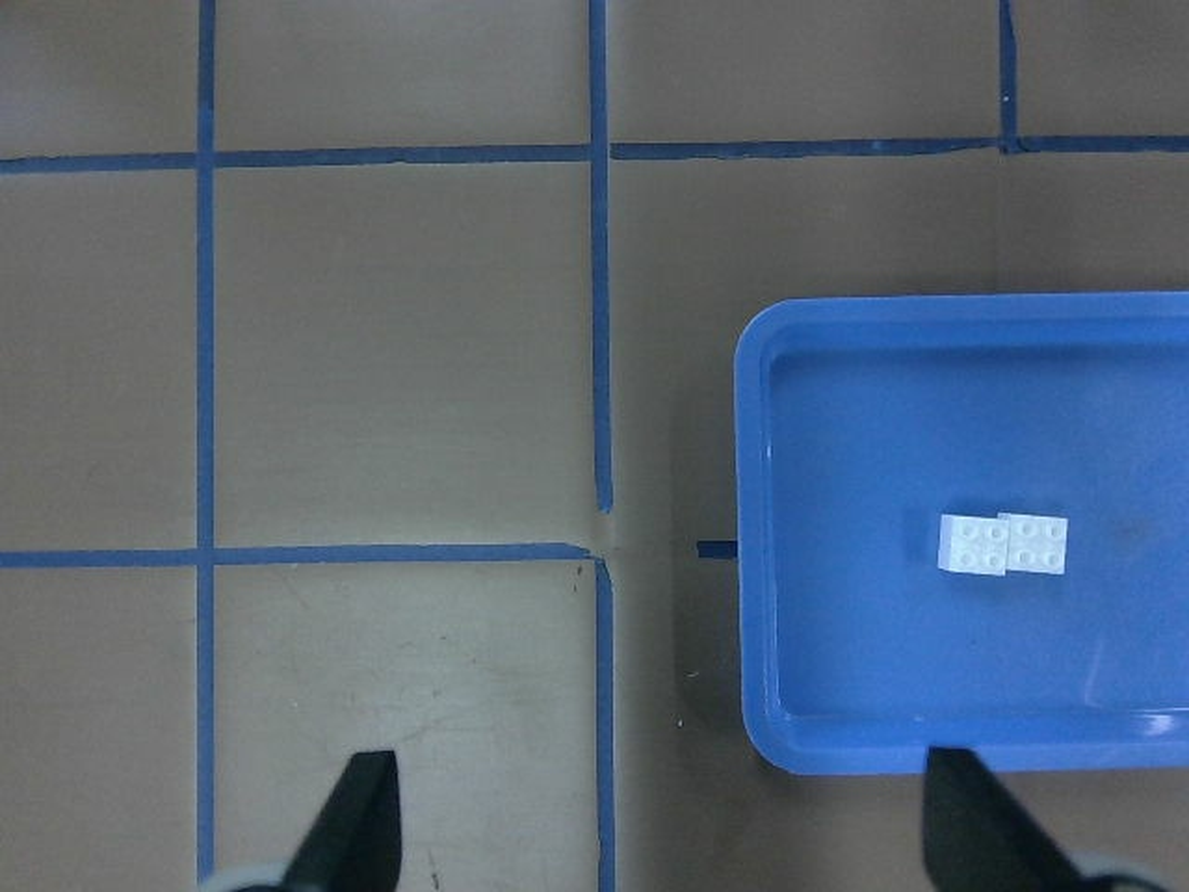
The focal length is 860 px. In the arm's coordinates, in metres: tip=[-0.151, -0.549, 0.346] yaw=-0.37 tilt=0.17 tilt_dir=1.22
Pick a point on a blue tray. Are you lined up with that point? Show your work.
Blue tray: at (894, 413)
Going straight down, the gripper lands at: (628, 576)
Error right in the picture ≈ 0.162 m
Error up in the picture ≈ 0.094 m
Picture right, in the arm's axes = (cos(yaw), sin(yaw)) = (cos(-0.37), sin(-0.37)) = (0.932, -0.362)
Picture up, in the arm's axes = (-sin(yaw), cos(yaw)) = (0.362, 0.932)
Move = error right × picture right + error up × picture up = 0.162 × (0.932, -0.362) + 0.094 × (0.362, 0.932) = (0.185, 0.029) m
Target = tip + move = (-0.151, -0.549) + (0.185, 0.029) = (0.034, -0.520) m
Length of the move = √(0.185² + 0.029²) = 0.187 m
Lined up (within 0.02 m)? 0.187 ≥ 0.02, so no
